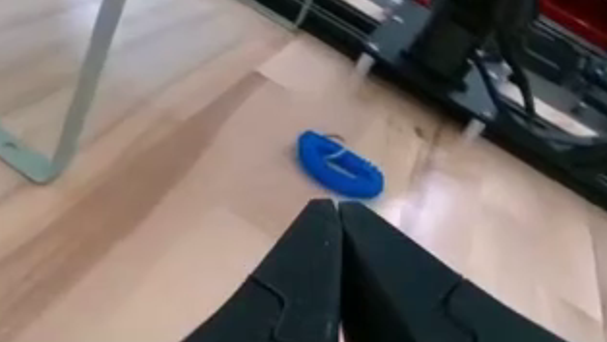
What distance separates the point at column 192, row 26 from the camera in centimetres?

about 46.1 cm

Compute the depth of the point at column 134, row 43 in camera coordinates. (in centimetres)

about 40.4 cm

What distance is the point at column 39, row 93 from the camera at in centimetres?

about 32.3 cm

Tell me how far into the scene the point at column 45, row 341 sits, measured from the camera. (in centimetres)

about 22.2 cm

